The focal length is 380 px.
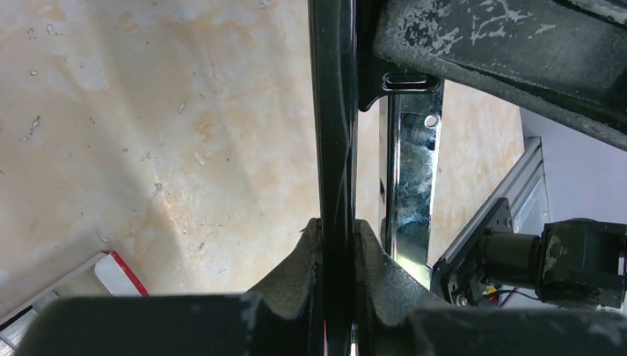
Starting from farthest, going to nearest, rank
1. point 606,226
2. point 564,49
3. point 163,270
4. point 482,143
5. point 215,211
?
point 482,143, point 606,226, point 215,211, point 163,270, point 564,49

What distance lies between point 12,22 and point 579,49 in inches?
7.42

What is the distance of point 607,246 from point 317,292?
14.88 inches

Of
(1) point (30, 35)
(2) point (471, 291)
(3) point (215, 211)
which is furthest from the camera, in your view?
(2) point (471, 291)

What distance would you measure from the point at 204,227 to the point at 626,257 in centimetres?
36.9

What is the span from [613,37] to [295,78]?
0.630 ft

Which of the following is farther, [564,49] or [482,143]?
[482,143]

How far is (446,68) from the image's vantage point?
8.1 centimetres

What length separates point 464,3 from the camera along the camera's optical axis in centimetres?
7.3

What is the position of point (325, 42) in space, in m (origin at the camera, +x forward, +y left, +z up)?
(0.078, -0.003, 0.028)

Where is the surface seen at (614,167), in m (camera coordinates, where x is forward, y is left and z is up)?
(0.586, -0.496, 0.017)

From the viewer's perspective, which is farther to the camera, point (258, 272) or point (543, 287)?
point (543, 287)

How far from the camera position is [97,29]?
17.0 centimetres

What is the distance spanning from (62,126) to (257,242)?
0.372 feet

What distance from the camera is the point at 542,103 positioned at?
0.276 feet

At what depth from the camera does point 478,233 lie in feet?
1.443

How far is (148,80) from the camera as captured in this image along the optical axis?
7.28 inches

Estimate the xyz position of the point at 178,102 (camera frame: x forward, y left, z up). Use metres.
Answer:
(0.195, 0.067, 0.038)

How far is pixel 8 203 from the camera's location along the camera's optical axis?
150 millimetres

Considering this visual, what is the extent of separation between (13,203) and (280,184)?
13.0 centimetres

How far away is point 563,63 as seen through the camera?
0.080m

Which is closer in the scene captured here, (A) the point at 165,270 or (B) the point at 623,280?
(A) the point at 165,270

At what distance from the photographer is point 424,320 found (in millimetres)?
39
